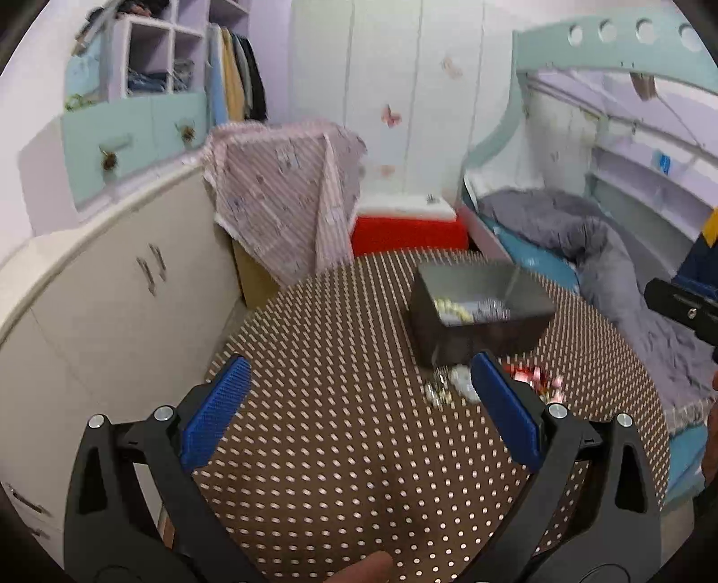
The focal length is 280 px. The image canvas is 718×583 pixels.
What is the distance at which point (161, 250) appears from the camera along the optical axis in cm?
65.0

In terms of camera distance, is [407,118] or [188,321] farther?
[407,118]

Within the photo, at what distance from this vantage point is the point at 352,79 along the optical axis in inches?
51.22

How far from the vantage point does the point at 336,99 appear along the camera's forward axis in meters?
1.372

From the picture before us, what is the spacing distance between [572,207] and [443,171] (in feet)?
2.804

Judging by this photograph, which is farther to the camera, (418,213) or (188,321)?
(418,213)

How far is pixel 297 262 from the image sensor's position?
1091 millimetres

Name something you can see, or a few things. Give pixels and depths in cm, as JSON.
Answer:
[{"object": "desk", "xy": [337, 471], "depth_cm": 17.1}, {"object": "jewelry", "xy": [439, 390], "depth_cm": 23.8}]

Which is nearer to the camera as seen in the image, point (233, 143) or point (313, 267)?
point (233, 143)

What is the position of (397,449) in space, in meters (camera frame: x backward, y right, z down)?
(-0.189, 0.030, 0.137)

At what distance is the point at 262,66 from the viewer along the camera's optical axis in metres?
1.143

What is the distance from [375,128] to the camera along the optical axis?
4.864ft

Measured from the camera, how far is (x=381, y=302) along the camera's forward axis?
340 mm

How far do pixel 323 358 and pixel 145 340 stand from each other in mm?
630

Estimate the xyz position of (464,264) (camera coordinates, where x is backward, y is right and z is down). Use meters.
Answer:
(-0.302, 0.118, -0.015)

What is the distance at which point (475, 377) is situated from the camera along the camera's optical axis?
0.341 feet

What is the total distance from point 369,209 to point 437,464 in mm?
1400

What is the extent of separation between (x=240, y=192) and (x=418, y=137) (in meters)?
1.115
